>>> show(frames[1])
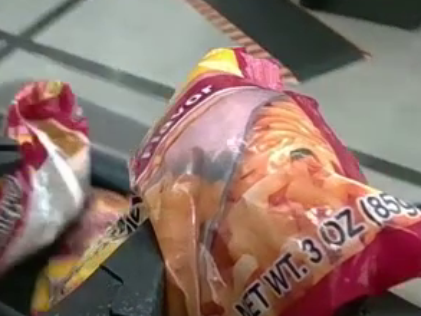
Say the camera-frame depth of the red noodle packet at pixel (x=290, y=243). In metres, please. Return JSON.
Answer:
{"estimate_m": 0.07}
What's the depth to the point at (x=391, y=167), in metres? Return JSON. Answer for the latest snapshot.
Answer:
{"estimate_m": 1.68}
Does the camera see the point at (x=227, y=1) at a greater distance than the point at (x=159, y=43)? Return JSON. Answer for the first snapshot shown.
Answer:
{"estimate": true}
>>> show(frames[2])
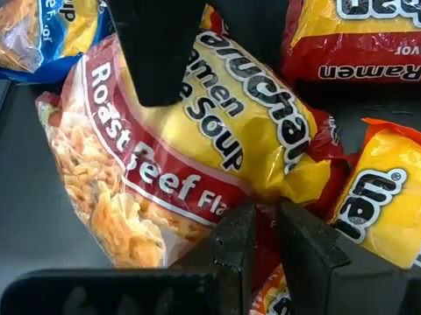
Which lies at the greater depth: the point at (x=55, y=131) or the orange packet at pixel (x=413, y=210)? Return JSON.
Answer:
{"estimate": "point at (x=55, y=131)"}
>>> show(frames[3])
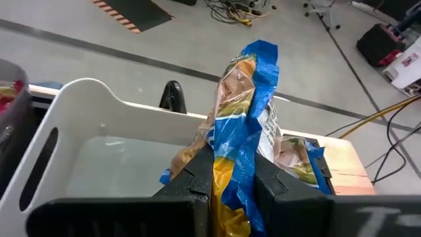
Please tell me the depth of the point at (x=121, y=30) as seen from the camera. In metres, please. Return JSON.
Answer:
{"estimate_m": 1.62}
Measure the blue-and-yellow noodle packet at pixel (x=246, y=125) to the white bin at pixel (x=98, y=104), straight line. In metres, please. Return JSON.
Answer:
{"estimate_m": 0.15}
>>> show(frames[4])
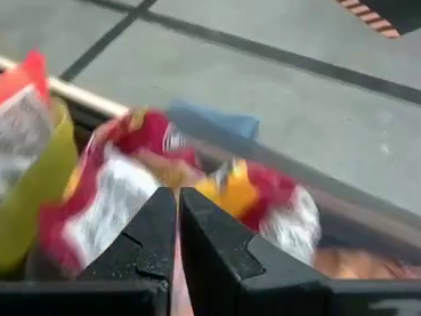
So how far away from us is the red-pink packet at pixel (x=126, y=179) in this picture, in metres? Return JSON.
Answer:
{"estimate_m": 0.18}
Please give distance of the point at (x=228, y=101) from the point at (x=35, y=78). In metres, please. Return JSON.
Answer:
{"estimate_m": 1.32}
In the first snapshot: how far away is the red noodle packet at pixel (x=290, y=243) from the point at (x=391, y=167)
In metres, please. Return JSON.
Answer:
{"estimate_m": 1.73}
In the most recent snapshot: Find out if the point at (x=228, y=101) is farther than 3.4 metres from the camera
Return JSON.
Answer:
{"estimate": false}
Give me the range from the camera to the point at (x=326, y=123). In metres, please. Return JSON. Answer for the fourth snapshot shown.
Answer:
{"estimate_m": 1.43}
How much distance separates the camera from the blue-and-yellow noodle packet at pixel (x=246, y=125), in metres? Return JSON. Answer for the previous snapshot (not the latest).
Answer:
{"estimate_m": 0.10}
